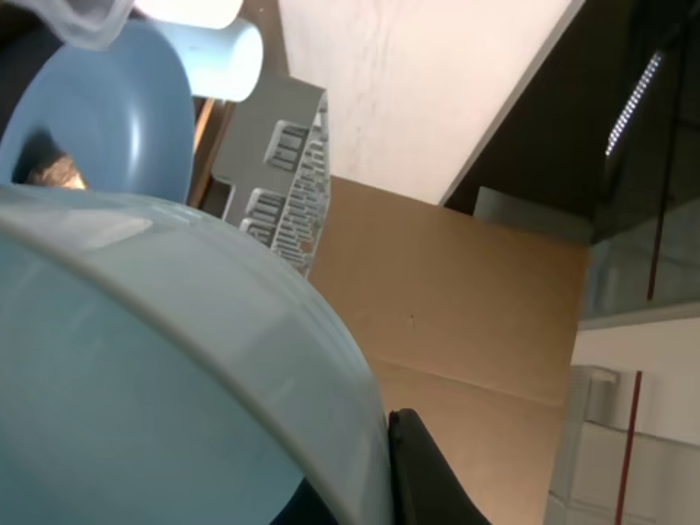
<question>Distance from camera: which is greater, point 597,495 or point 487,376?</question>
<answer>Point 597,495.</answer>
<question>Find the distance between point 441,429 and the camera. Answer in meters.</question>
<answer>1.092 meters.</answer>
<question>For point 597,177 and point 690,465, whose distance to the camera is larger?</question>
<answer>Point 690,465.</answer>
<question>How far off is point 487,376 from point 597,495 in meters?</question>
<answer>2.269 meters.</answer>
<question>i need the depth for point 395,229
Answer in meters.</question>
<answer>1.182 meters.</answer>
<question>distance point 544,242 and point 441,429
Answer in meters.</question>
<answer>0.529 meters.</answer>
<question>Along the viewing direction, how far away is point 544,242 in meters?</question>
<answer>1.174 meters.</answer>
